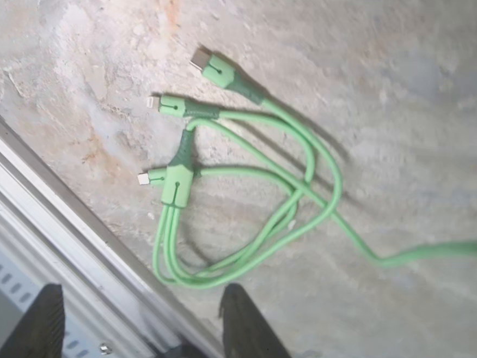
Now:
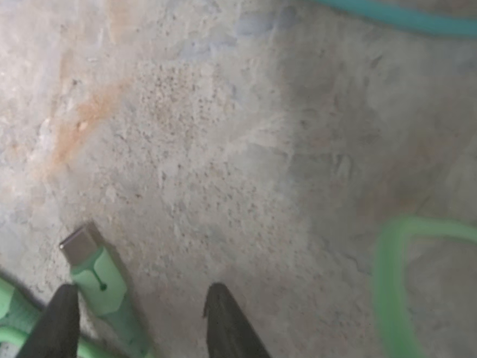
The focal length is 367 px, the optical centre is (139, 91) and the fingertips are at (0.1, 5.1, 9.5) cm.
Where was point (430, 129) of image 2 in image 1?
out of view
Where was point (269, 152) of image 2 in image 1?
out of view
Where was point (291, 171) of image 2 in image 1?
out of view
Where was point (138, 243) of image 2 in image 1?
[230, 43]
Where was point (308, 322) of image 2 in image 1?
[359, 34]
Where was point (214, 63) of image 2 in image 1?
out of view
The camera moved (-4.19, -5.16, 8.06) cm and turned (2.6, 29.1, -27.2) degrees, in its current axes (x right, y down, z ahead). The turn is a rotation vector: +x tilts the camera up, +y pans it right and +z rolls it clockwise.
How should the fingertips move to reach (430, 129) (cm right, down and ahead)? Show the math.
Same point in image 1: out of view, so can't triangulate
Estimated depth ≈ 9.3 cm
Right of the camera = (x − centre x) × depth / focal length = (430 − 139) × 9.3 / 367 = 7.4 cm
Down from the camera = (y − centre y) × depth / focal length = (129 − 91) × 9.3 / 367 = 1.0 cm
From the fingertips = (right, down, depth) − fingertips = (7.4, 1.0, 9.3) − (0.1, 5.1, 9.5) = (7.3, -4.1, -0.2) cm
Is that point where the fingertips would close? no
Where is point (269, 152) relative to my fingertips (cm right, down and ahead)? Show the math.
Same point in image 1: out of view, so can't triangulate
Estimated depth ≈ 9.5 cm
Right of the camera = (x − centre x) × depth / focal length = (269 − 139) × 9.5 / 367 = 3.4 cm
Down from the camera = (y − centre y) × depth / focal length = (152 − 91) × 9.5 / 367 = 1.6 cm
From the fingertips = (right, down, depth) − fingertips = (3.4, 1.6, 9.5) − (0.1, 5.1, 9.5) = (3.3, -3.5, 0.0) cm
Is that point where the fingertips would close? no
